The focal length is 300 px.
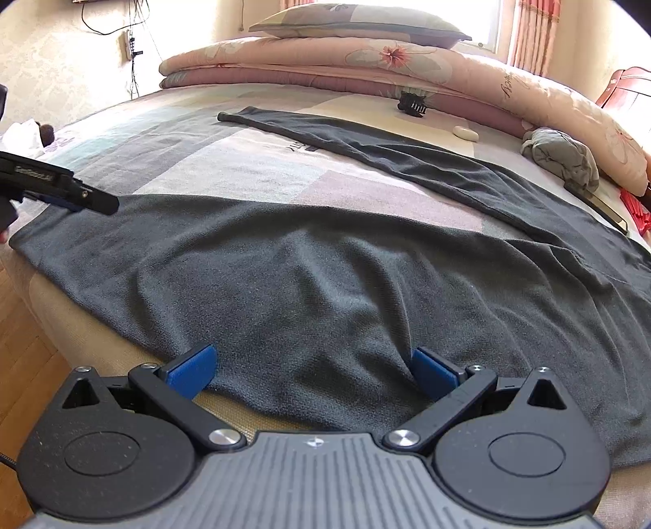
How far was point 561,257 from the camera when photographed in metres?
0.198

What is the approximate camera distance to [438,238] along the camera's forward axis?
0.208 metres

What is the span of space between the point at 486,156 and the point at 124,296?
541 mm

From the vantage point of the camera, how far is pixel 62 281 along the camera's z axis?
17.7cm

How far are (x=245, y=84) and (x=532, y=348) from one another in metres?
1.086

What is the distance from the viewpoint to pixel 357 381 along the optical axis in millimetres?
138

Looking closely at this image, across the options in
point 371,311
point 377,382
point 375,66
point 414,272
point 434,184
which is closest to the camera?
point 377,382

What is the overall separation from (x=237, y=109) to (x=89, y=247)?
0.487 m

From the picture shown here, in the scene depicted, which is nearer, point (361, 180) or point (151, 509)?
point (151, 509)

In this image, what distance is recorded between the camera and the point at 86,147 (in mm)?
434

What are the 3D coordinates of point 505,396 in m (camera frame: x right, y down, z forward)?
(0.056, 0.035, 0.072)

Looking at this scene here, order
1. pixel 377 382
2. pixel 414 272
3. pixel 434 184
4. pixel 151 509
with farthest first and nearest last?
pixel 434 184
pixel 414 272
pixel 377 382
pixel 151 509

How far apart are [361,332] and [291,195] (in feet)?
0.531

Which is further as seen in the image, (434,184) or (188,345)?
(434,184)

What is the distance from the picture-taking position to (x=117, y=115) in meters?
0.639

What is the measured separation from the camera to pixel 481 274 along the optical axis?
19.4 centimetres

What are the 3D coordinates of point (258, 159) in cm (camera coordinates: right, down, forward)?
(-6.7, -14.2, 33.5)

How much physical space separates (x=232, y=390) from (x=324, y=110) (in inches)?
22.86

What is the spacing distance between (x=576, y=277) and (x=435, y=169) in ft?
0.686

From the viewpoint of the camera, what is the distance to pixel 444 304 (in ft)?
0.565

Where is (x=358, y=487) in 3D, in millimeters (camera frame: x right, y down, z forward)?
(7, 34, 41)

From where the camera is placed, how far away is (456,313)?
0.168 metres

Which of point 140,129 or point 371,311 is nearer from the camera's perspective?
point 371,311
